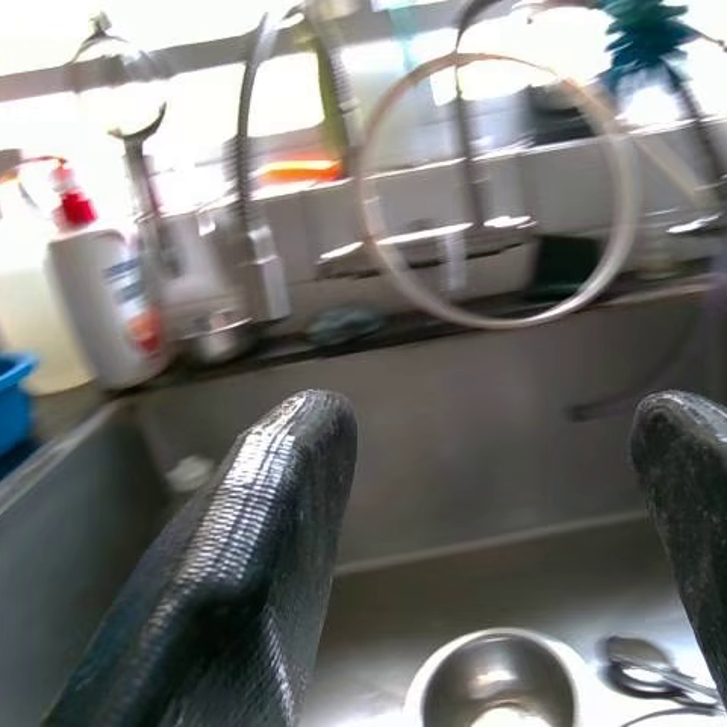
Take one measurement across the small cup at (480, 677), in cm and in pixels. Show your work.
Physical size ≈ 12.3 cm
Edges: (414, 677), (588, 677)
Apparent size = 588 - 414 = 174 px
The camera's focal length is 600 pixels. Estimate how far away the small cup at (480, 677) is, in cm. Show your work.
Depth = focal length × physical size / apparent size = 600 × 12.3 / 174 = 42.4 cm
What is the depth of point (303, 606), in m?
0.068
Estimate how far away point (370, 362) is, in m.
0.536
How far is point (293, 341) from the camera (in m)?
0.546
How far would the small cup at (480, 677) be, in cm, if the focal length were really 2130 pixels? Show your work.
Depth = focal length × physical size / apparent size = 2130 × 12.3 / 174 = 150.6 cm
